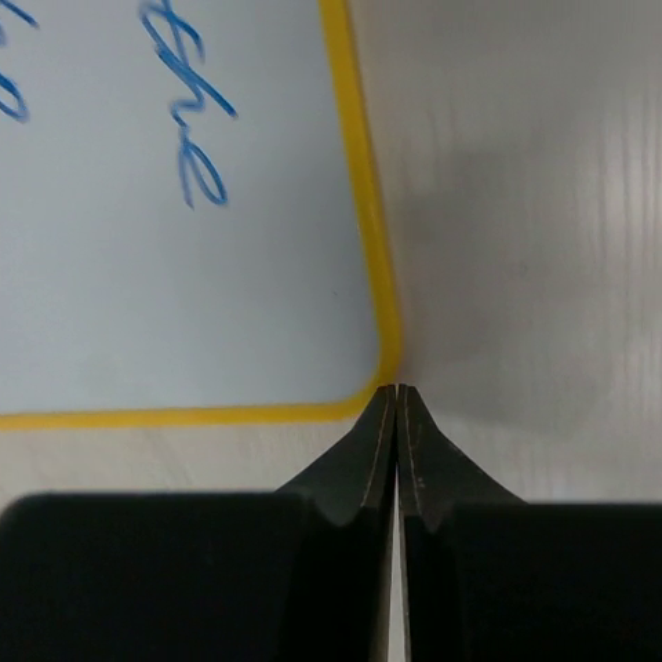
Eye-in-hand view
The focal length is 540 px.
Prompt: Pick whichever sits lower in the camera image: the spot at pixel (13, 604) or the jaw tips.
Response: the spot at pixel (13, 604)

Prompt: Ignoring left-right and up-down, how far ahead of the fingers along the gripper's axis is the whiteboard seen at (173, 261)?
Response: about 0.035 metres

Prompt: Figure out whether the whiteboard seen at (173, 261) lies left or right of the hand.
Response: left

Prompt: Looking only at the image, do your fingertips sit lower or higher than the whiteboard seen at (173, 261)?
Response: lower

